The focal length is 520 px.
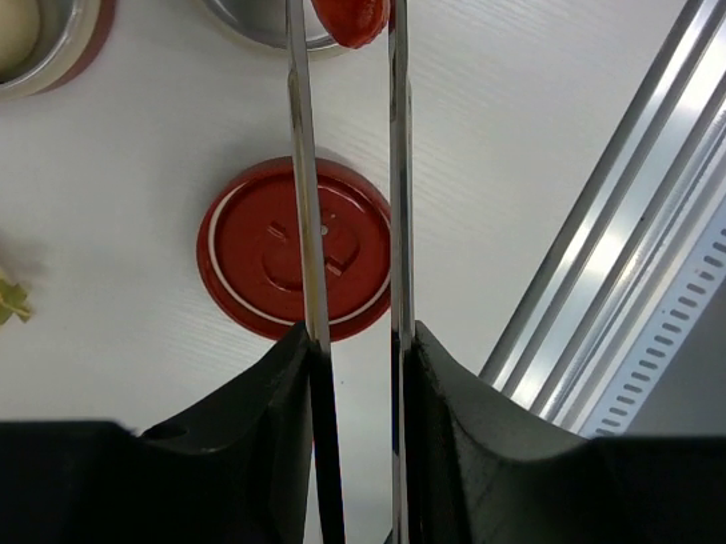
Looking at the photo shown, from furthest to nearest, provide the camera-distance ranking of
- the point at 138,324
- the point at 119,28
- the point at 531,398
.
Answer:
the point at 531,398 → the point at 138,324 → the point at 119,28

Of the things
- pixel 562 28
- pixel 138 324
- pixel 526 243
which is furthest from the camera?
pixel 526 243

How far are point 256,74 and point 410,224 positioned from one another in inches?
5.01

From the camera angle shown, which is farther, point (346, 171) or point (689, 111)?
point (689, 111)

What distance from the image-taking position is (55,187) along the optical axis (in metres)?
0.29

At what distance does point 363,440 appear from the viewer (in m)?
0.38

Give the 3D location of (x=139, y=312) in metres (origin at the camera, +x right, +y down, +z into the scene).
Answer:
(-0.139, 0.025, 0.321)

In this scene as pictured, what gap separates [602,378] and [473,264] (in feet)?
0.48

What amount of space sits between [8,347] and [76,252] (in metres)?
0.08

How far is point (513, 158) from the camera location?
1.066 feet

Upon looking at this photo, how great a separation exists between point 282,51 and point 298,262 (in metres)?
0.12

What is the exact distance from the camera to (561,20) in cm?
30.0

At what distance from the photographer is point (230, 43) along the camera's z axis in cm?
27.6

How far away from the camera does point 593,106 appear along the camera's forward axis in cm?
32.2

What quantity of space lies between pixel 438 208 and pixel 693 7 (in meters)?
0.19

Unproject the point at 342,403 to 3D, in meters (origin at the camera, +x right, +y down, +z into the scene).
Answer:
(-0.015, 0.093, 0.369)

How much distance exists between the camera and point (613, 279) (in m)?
0.37

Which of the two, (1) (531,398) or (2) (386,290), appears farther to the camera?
(1) (531,398)

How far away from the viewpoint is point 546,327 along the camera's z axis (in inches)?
14.71

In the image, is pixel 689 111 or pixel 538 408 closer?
pixel 689 111

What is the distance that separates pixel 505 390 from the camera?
0.39 meters

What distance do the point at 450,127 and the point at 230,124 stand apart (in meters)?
0.13

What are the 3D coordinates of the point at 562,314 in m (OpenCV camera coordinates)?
(0.142, 0.030, 0.372)
